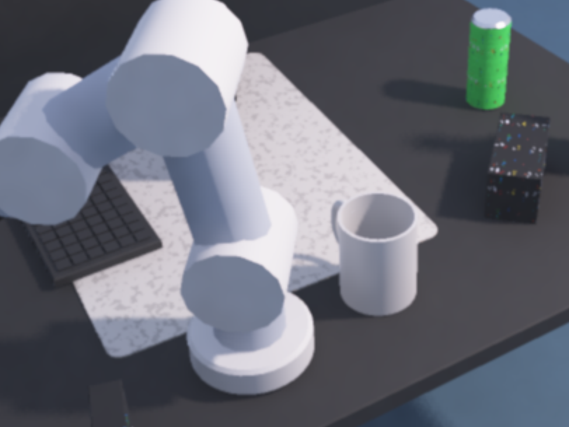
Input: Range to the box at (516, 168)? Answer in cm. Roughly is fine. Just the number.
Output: 111
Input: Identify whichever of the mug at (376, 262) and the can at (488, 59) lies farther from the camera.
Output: can
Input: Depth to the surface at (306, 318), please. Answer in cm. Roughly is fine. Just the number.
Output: 98
